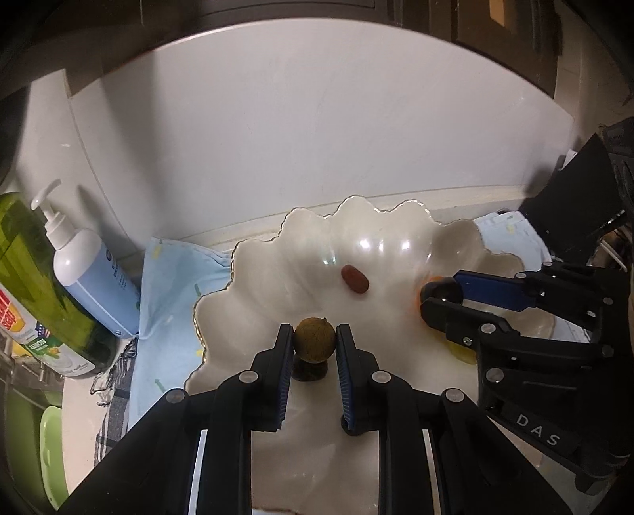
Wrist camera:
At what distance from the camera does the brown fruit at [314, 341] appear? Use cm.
The brown fruit at [314, 341] sits about 10.9 cm away.

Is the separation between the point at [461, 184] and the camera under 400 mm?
yes

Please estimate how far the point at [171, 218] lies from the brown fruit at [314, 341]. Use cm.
Straight line: 18.6 cm.

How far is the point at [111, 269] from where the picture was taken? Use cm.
Around 16.5 cm.

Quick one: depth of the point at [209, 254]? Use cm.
22.4 cm.

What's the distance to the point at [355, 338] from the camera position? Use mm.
Depth: 203 mm.

